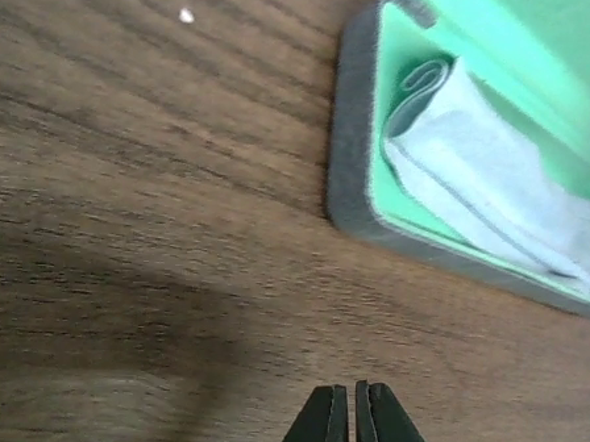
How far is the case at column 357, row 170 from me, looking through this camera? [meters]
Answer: 0.12 m
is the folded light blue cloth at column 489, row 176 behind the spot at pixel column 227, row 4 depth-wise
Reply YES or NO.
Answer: YES
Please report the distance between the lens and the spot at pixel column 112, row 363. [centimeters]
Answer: 9 cm
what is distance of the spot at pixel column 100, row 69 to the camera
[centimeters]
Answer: 10 cm
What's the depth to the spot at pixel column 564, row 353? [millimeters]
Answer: 198 mm
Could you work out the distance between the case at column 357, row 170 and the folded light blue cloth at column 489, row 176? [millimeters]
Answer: 64 mm
